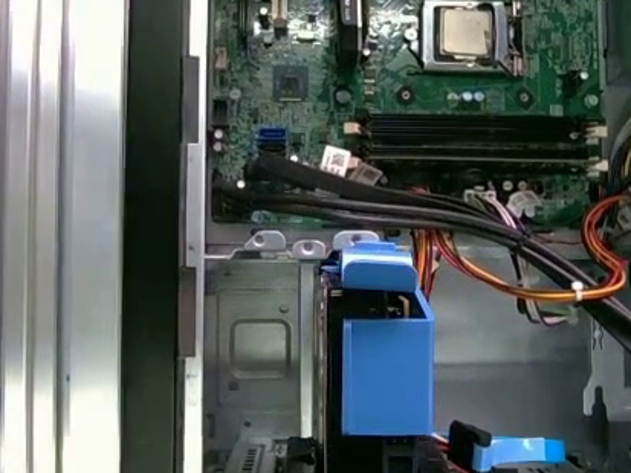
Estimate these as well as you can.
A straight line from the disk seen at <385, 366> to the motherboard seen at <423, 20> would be 295 mm long.
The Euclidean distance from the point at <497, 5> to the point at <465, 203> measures 142 mm.
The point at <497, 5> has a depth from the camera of 367 mm.
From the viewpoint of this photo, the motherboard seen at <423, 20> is 368 mm away.
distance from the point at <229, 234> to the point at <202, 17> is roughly 172 mm
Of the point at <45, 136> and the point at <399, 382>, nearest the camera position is the point at <399, 382>.
